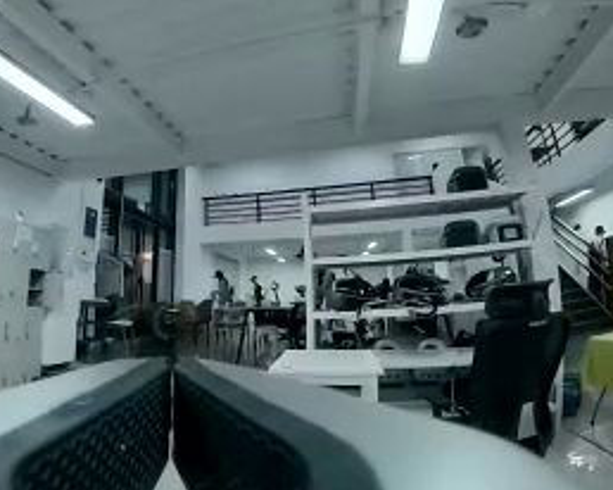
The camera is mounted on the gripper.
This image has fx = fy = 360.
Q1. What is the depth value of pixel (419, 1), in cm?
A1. It's about 172.9 cm away.

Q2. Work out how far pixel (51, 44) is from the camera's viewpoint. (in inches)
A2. Estimated at 66.0 in.

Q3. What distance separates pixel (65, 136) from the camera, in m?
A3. 3.309 m or so.

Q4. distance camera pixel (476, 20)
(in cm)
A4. The depth is 194.2 cm.

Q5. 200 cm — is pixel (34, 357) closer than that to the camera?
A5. No

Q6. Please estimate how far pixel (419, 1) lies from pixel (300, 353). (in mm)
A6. Around 2344 mm.

